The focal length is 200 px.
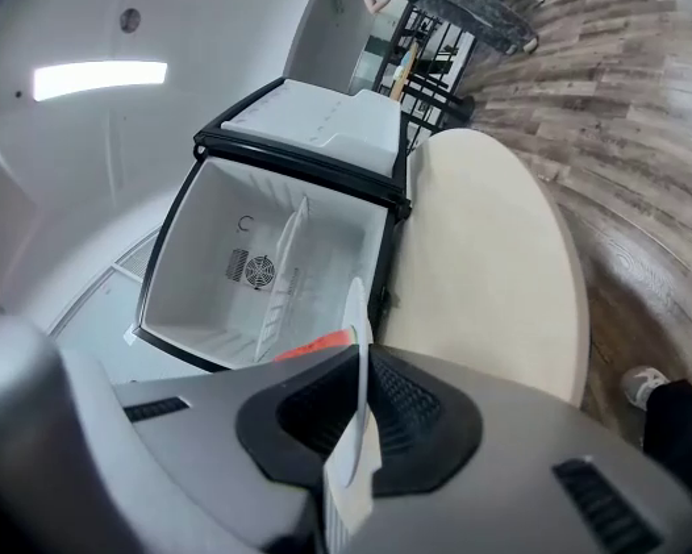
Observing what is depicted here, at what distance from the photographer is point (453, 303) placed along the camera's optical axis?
20.0 centimetres

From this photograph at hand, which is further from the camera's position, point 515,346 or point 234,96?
point 234,96

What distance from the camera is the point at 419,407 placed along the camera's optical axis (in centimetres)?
6.8

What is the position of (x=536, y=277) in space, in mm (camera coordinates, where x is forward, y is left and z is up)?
(109, -140, -5)

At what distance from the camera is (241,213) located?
0.54m

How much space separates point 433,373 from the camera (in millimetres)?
77

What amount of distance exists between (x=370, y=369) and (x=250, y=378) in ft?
0.19

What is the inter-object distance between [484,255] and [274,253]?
20.19 inches

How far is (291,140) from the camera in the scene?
327 mm

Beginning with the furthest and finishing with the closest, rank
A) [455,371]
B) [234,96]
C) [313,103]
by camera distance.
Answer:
1. [234,96]
2. [313,103]
3. [455,371]

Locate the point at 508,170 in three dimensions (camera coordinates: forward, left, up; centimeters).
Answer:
(15.0, -17.1, 11.0)

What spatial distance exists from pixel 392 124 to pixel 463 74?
3.19 metres

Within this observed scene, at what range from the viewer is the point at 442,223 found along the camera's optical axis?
0.26 meters

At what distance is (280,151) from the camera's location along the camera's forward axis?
33.3cm

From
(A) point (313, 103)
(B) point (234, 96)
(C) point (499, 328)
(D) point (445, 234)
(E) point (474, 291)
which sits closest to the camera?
(C) point (499, 328)

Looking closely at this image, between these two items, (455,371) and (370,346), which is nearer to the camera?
(455,371)

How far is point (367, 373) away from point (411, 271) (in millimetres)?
243

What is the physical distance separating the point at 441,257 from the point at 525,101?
5.701 feet

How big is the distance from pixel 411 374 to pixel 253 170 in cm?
47.6

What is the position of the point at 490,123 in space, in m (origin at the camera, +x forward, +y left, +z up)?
(1.128, -1.222, 1.307)

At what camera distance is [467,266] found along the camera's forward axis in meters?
0.19

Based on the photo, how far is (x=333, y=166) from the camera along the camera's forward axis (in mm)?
346
